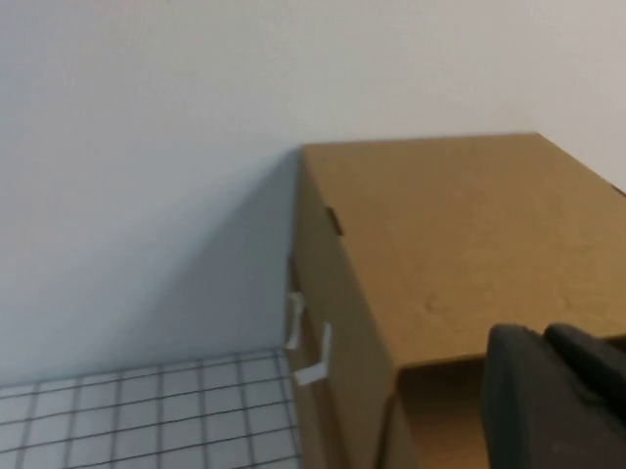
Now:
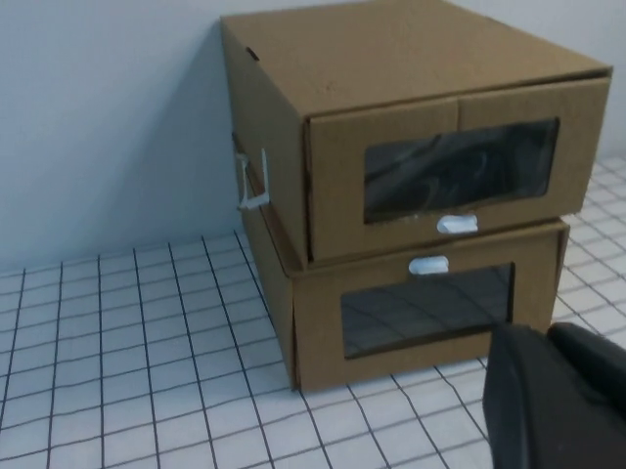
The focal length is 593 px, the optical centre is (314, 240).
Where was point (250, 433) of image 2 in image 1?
out of view
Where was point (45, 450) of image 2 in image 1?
out of view
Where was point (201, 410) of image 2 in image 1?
out of view
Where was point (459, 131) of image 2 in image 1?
hidden
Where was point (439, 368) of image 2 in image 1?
out of view
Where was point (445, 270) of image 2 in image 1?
out of view
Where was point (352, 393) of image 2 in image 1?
out of view
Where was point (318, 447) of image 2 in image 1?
out of view
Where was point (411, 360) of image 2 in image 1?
out of view
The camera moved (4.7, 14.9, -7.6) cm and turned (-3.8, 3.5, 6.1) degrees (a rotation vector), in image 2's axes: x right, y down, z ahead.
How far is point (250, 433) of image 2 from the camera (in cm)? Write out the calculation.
Same point in image 1: out of view, so can't triangulate
Estimated depth ≈ 53.5 cm
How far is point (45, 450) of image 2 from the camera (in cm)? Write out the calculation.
Same point in image 1: out of view, so can't triangulate
Estimated depth ≈ 52.9 cm
